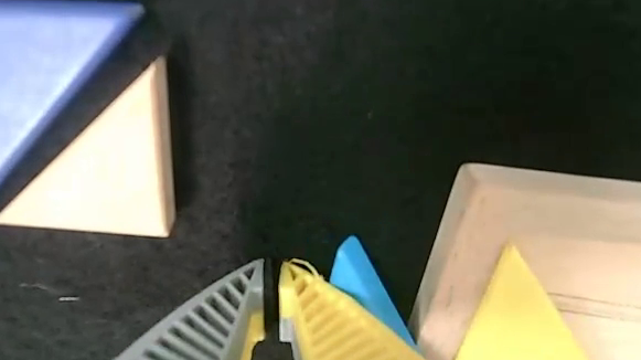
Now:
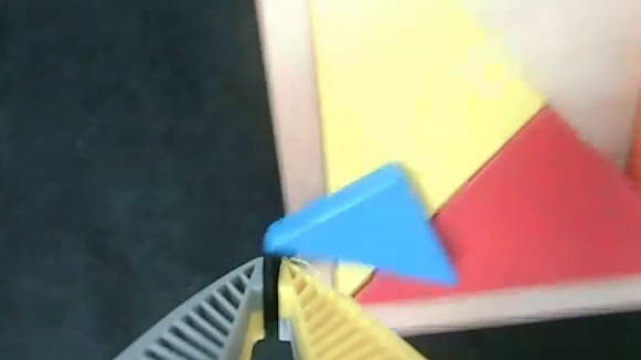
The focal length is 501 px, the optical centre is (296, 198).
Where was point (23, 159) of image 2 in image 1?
out of view
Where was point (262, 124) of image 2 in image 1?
out of view
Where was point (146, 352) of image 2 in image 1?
on the gripper
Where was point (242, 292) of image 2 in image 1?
on the gripper
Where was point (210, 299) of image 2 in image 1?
on the gripper
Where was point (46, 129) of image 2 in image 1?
hidden
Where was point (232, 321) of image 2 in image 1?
on the gripper
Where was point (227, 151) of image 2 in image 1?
out of view
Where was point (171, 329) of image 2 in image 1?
on the gripper
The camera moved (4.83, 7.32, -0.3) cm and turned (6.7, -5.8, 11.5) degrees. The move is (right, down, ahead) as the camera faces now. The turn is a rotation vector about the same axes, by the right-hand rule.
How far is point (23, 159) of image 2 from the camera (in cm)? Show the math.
Same point in image 1: out of view, so can't triangulate
Depth ≈ 12.9 cm
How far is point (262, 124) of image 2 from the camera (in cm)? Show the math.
Same point in image 1: out of view, so can't triangulate
Depth ≈ 12.4 cm
